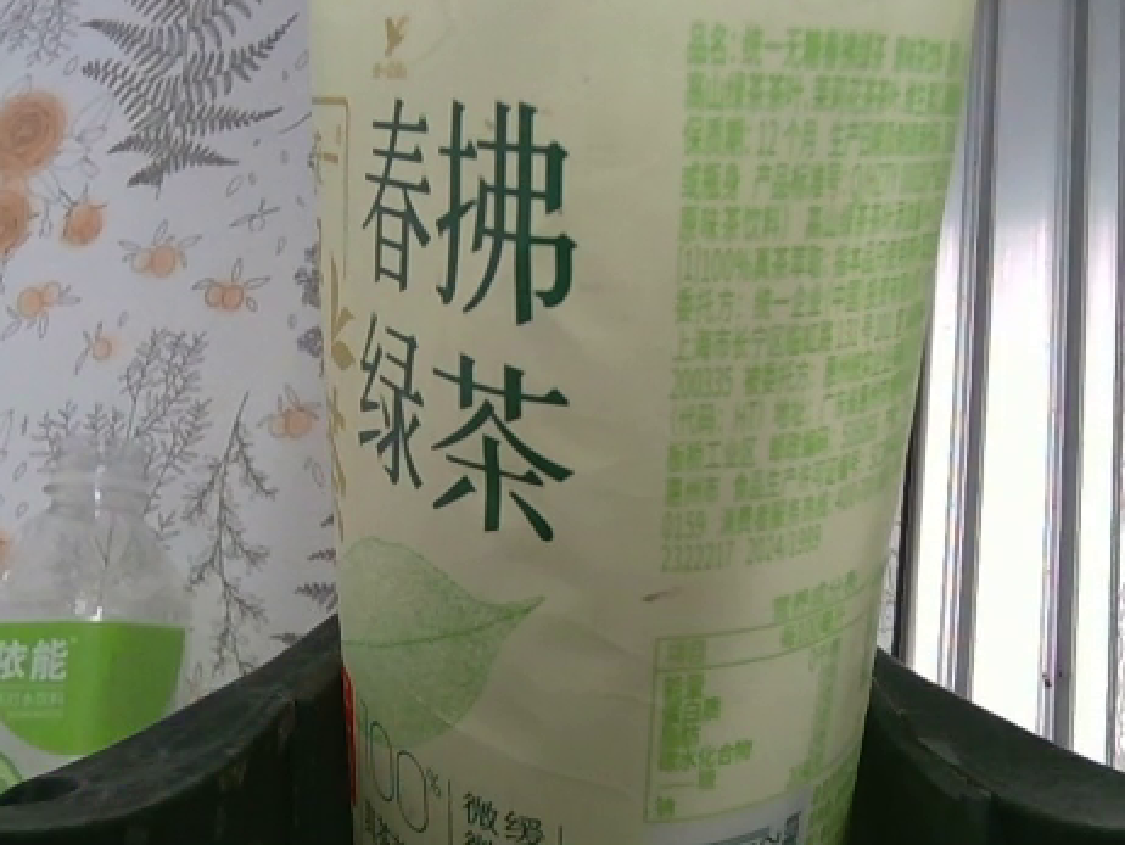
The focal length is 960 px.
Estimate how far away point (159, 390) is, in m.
0.369
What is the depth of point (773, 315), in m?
0.064
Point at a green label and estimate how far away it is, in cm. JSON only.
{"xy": [71, 685], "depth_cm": 29.0}
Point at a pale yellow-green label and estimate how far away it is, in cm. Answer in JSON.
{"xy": [634, 157], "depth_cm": 5.9}
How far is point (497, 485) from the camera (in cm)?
7.1
